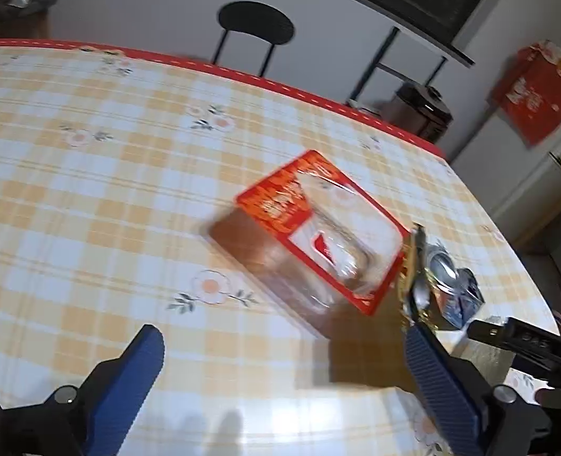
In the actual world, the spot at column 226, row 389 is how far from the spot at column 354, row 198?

0.211 m

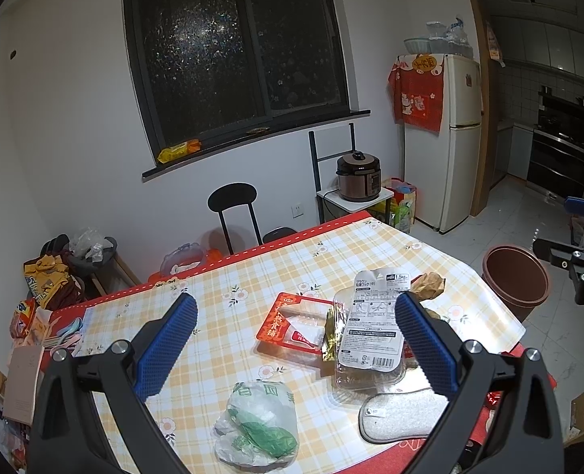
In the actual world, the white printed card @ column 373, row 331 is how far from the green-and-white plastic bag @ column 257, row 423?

0.224 m

